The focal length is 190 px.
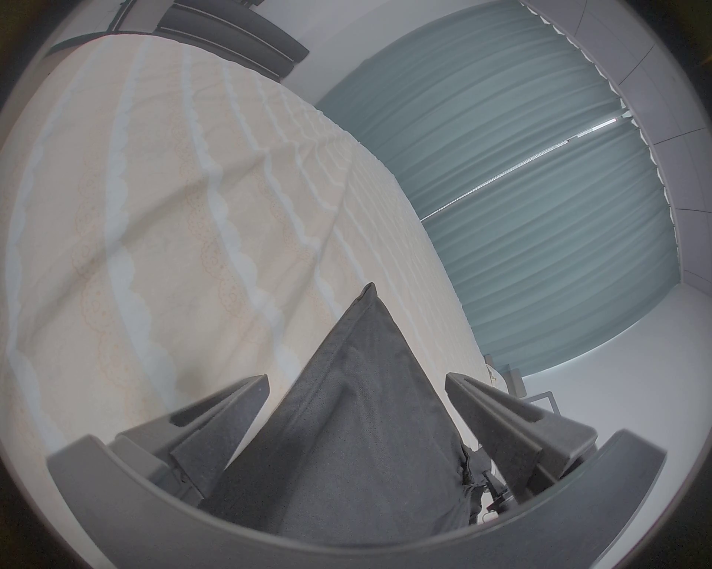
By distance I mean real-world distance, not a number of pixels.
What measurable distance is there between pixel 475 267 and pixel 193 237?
161.4cm

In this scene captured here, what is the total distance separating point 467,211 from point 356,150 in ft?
3.46

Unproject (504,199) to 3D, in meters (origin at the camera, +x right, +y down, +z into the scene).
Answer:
(1.087, -0.622, 1.108)

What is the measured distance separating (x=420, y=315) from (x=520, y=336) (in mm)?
1666

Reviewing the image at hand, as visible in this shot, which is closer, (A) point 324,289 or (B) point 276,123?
(A) point 324,289

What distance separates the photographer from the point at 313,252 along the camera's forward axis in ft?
0.62

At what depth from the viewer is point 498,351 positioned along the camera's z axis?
57.03 inches

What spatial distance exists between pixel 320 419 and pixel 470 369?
0.74 meters

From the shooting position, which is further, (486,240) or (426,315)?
(486,240)

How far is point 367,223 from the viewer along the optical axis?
0.35m

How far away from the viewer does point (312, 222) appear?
210 mm

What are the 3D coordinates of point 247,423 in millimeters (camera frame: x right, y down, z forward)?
(-49, 63, 69)

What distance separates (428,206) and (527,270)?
929 mm

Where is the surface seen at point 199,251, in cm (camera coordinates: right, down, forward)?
(-10.0, -2.1, 10.3)

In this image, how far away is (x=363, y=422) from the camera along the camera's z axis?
0.14 metres

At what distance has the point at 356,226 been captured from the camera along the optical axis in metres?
0.31

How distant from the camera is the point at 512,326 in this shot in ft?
4.38

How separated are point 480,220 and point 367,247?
1354mm

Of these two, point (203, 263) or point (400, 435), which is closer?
point (203, 263)

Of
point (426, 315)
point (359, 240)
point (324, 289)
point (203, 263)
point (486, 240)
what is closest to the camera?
point (203, 263)

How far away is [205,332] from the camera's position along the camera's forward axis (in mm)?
90

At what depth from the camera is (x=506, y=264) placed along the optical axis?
1.23m

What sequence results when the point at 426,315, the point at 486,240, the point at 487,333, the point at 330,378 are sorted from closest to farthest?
the point at 330,378, the point at 426,315, the point at 486,240, the point at 487,333
